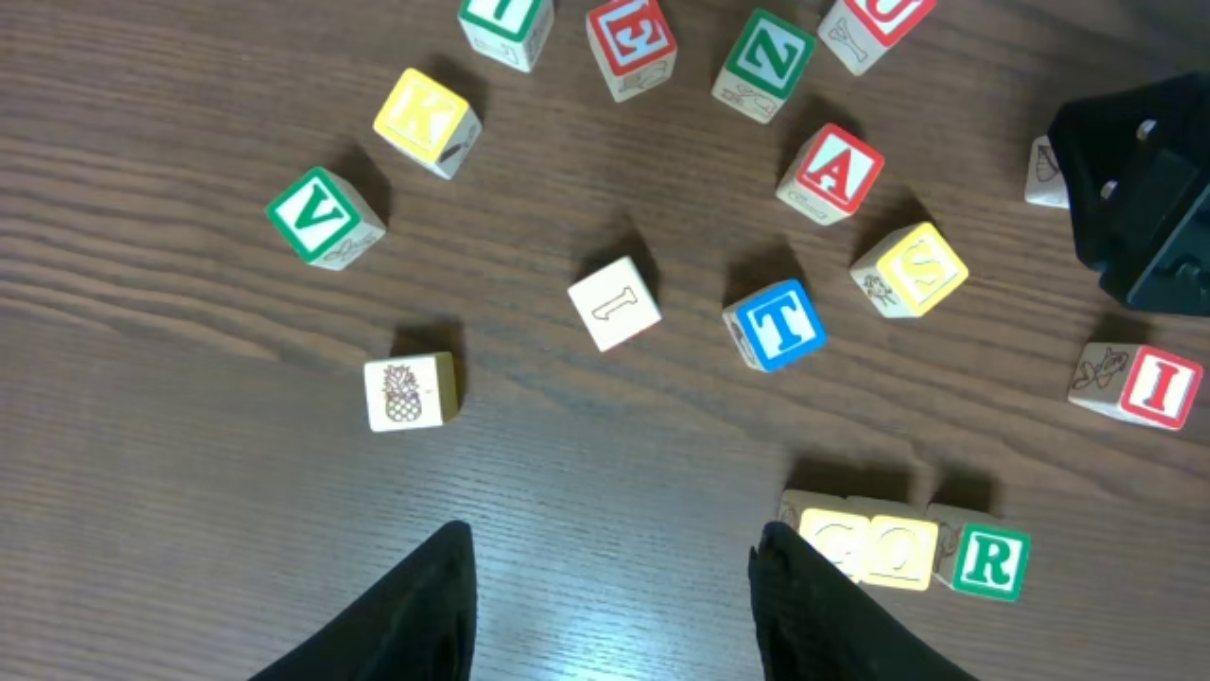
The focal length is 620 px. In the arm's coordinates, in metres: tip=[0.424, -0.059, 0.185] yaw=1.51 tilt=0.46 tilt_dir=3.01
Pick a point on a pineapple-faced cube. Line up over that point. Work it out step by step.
Pineapple-faced cube: pixel (409, 381)
Spot straight below the gripper: (590, 414)
Error right in the picture ≈ -0.076 m
Error up in the picture ≈ 0.016 m
Picture right, in the arm's axes = (cos(yaw), sin(yaw)) = (cos(1.51), sin(1.51)) = (0.061, 0.998)
Picture up, in the arm's axes = (-sin(yaw), cos(yaw)) = (-0.998, 0.061)
Move = error right × picture right + error up × picture up = -0.076 × (0.061, 0.998) + 0.016 × (-0.998, 0.061) = (-0.021, -0.075) m
Target = tip + move = (0.424, -0.059) + (-0.021, -0.075) = (0.403, -0.134) m
Distance to move = √((-0.021)² + (-0.075)²) = 0.078 m
Lined up to begin with (within 0.02 m)? 0.078 ≥ 0.02, so no
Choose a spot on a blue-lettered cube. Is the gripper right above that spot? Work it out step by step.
Blue-lettered cube: pixel (776, 324)
Spot straight below the gripper: (590, 414)
Error right in the picture ≈ 0.077 m
Error up in the picture ≈ 0.042 m
Picture right, in the arm's axes = (cos(yaw), sin(yaw)) = (cos(1.51), sin(1.51)) = (0.061, 0.998)
Picture up, in the arm's axes = (-sin(yaw), cos(yaw)) = (-0.998, 0.061)
Move = error right × picture right + error up × picture up = 0.077 × (0.061, 0.998) + 0.042 × (-0.998, 0.061) = (-0.037, 0.079) m
Target = tip + move = (0.424, -0.059) + (-0.037, 0.079) = (0.387, 0.020) m
Distance to move = √((-0.037)² + 0.079²) = 0.087 m
Lined up (within 0.02 m)? 0.087 ≥ 0.02, so no
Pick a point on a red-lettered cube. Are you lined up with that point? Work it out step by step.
Red-lettered cube: pixel (834, 171)
Spot straight below the gripper: (590, 414)
Error right in the picture ≈ 0.100 m
Error up in the picture ≈ 0.106 m
Picture right, in the arm's axes = (cos(yaw), sin(yaw)) = (cos(1.51), sin(1.51)) = (0.061, 0.998)
Picture up, in the arm's axes = (-sin(yaw), cos(yaw)) = (-0.998, 0.061)
Move = error right × picture right + error up × picture up = 0.100 × (0.061, 0.998) + 0.106 × (-0.998, 0.061) = (-0.100, 0.106) m
Target = tip + move = (0.424, -0.059) + (-0.100, 0.106) = (0.324, 0.047) m
Distance to move = √((-0.100)² + 0.106²) = 0.146 m
Lined up (within 0.02 m)? 0.146 ≥ 0.02, so no
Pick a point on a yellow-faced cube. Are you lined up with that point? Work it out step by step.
Yellow-faced cube: pixel (910, 273)
Spot straight below the gripper: (590, 414)
Error right in the picture ≈ 0.132 m
Error up in the picture ≈ 0.064 m
Picture right, in the arm's axes = (cos(yaw), sin(yaw)) = (cos(1.51), sin(1.51)) = (0.061, 0.998)
Picture up, in the arm's axes = (-sin(yaw), cos(yaw)) = (-0.998, 0.061)
Move = error right × picture right + error up × picture up = 0.132 × (0.061, 0.998) + 0.064 × (-0.998, 0.061) = (-0.056, 0.136) m
Target = tip + move = (0.424, -0.059) + (-0.056, 0.136) = (0.368, 0.077) m
Distance to move = √((-0.056)² + 0.136²) = 0.147 m
Lined up (within 0.02 m)? 0.147 ≥ 0.02, so no
